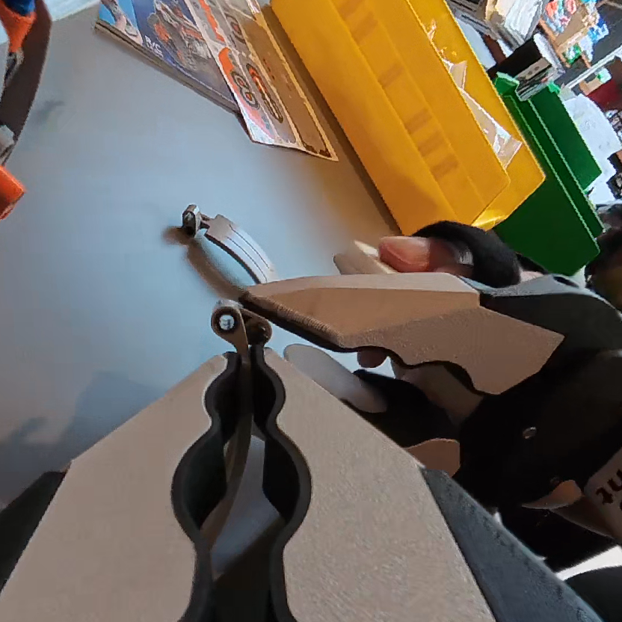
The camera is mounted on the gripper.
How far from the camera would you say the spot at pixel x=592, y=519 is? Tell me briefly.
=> The camera is 228 millimetres from the spot at pixel x=592, y=519.
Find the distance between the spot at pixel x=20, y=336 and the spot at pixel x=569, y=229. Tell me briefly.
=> Looks like 832 millimetres.
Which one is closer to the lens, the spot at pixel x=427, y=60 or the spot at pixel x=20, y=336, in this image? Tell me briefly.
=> Closer: the spot at pixel x=20, y=336
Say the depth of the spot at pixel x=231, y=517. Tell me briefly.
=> Depth: 249 millimetres.
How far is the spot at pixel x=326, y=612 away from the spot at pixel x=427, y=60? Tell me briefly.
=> Roughly 551 millimetres in a straight line.
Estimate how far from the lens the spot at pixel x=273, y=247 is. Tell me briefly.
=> Its depth is about 400 millimetres.
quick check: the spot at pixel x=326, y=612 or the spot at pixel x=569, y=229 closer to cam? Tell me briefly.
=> The spot at pixel x=326, y=612 is closer.
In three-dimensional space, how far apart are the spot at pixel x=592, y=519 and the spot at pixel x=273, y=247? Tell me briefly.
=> 247 millimetres
